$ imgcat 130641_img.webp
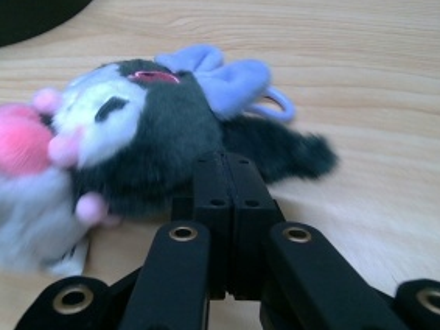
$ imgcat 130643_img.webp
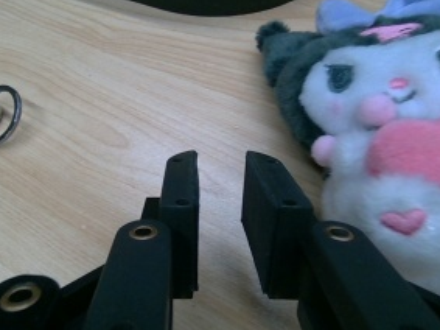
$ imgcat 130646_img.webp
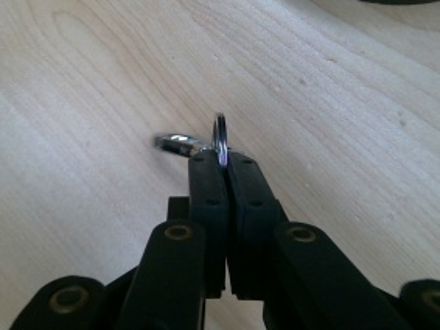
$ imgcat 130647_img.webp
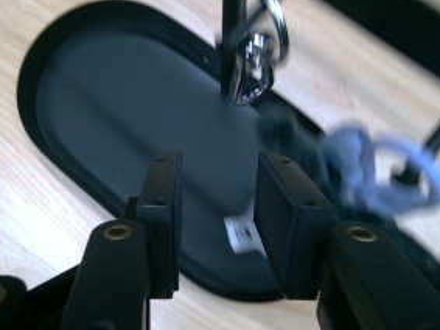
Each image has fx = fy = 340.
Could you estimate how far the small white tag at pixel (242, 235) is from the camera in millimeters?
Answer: About 276 mm
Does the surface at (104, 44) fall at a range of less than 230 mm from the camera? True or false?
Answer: False
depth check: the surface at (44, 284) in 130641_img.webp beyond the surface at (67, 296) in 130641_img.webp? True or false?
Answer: True
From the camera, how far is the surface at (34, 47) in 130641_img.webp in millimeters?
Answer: About 202 mm
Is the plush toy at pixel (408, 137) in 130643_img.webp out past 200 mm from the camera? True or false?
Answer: False
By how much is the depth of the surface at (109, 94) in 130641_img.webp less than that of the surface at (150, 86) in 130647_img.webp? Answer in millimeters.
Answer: 190 mm
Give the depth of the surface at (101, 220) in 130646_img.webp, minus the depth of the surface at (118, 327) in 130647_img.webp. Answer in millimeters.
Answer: 108 mm
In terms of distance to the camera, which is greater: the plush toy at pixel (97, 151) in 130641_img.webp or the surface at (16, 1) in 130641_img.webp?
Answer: The surface at (16, 1) in 130641_img.webp
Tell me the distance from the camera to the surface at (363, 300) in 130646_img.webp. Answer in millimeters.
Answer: About 56 mm
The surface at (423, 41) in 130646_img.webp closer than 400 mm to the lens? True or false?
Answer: True
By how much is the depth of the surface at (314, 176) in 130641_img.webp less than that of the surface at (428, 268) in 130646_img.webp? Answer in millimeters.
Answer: 36 mm
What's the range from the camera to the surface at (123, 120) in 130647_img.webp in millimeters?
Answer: About 291 mm
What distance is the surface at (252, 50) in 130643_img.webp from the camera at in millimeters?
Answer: About 184 mm
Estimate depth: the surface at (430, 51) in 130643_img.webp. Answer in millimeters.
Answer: About 106 mm
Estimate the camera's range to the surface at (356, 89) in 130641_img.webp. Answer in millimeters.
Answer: About 181 mm
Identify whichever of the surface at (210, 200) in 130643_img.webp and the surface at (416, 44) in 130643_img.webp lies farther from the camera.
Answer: The surface at (210, 200) in 130643_img.webp
